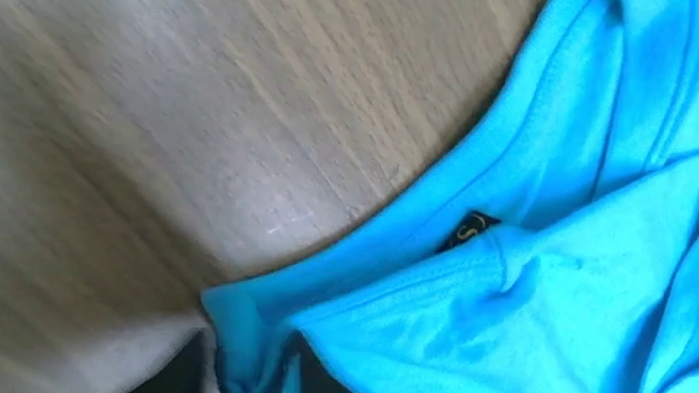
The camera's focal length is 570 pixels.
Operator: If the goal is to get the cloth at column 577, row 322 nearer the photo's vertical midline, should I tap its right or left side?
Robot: right
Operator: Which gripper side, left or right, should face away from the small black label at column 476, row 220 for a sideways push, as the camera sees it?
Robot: left
